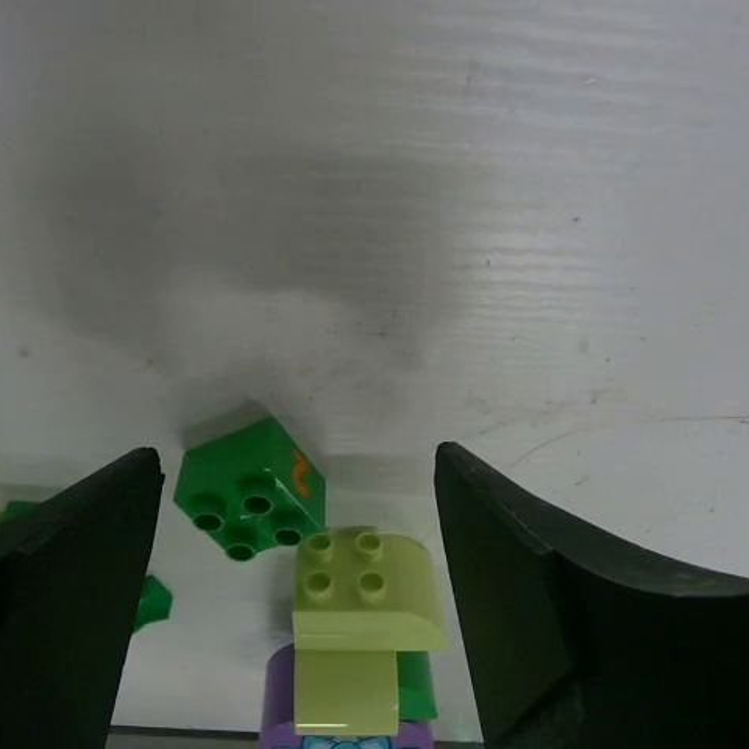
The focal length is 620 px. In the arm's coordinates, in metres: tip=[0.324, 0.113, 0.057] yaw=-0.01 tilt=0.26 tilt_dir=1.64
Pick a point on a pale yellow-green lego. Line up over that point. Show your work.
Pale yellow-green lego: at (365, 584)
Spot straight below the gripper: (301, 394)
Offset right in the picture ≈ 0.019 m
Offset up in the picture ≈ -0.060 m
Picture right, in the arm's axes = (cos(yaw), sin(yaw)) = (cos(-0.01), sin(-0.01)) = (1.000, -0.010)
Picture up, in the arm's axes = (-sin(yaw), cos(yaw)) = (0.010, 1.000)
Move = offset right · picture right + offset up · picture up = 0.019 · (1.000, -0.010) + (-0.060) · (0.010, 1.000) = (0.018, -0.060) m
Target = tip + move = (0.324, 0.113) + (0.018, -0.060) = (0.342, 0.053) m
Distance to move = √(0.018² + (-0.060)²) = 0.063 m
Lined up before moving (within 0.02 m)? 0.063 ≥ 0.02, so no
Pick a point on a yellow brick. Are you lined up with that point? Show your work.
Yellow brick: at (344, 690)
Spot straight below the gripper: (301, 394)
Offset right in the picture ≈ 0.012 m
Offset up in the picture ≈ -0.086 m
Picture right, in the arm's axes = (cos(yaw), sin(yaw)) = (cos(-0.01), sin(-0.01)) = (1.000, -0.010)
Picture up, in the arm's axes = (-sin(yaw), cos(yaw)) = (0.010, 1.000)
Move = offset right · picture right + offset up · picture up = 0.012 · (1.000, -0.010) + (-0.086) · (0.010, 1.000) = (0.011, -0.086) m
Target = tip + move = (0.324, 0.113) + (0.011, -0.086) = (0.335, 0.027) m
Distance to move = √(0.011² + (-0.086)²) = 0.087 m
Lined up (within 0.02 m)? 0.087 ≥ 0.02, so no
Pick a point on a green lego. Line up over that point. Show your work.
Green lego: at (250, 490)
Spot straight below the gripper: (301, 394)
Offset right in the picture ≈ -0.013 m
Offset up in the picture ≈ -0.017 m
Picture right, in the arm's axes = (cos(yaw), sin(yaw)) = (cos(-0.01), sin(-0.01)) = (1.000, -0.010)
Picture up, in the arm's axes = (-sin(yaw), cos(yaw)) = (0.010, 1.000)
Move = offset right · picture right + offset up · picture up = -0.013 · (1.000, -0.010) + (-0.017) · (0.010, 1.000) = (-0.013, -0.017) m
Target = tip + move = (0.324, 0.113) + (-0.013, -0.017) = (0.311, 0.096) m
Distance to move = √((-0.013)² + (-0.017)²) = 0.021 m
Lined up before moving (within 0.02 m)? 0.021 ≥ 0.02, so no
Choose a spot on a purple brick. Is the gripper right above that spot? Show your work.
Purple brick: at (281, 695)
Spot straight below the gripper: (301, 394)
Offset right in the picture ≈ -0.011 m
Offset up in the picture ≈ -0.125 m
Picture right, in the arm's axes = (cos(yaw), sin(yaw)) = (cos(-0.01), sin(-0.01)) = (1.000, -0.010)
Picture up, in the arm's axes = (-sin(yaw), cos(yaw)) = (0.010, 1.000)
Move = offset right · picture right + offset up · picture up = -0.011 · (1.000, -0.010) + (-0.125) · (0.010, 1.000) = (-0.012, -0.125) m
Target = tip + move = (0.324, 0.113) + (-0.012, -0.125) = (0.312, -0.012) m
Distance to move = √((-0.012)² + (-0.125)²) = 0.126 m
Lined up (within 0.02 m)? 0.126 ≥ 0.02, so no
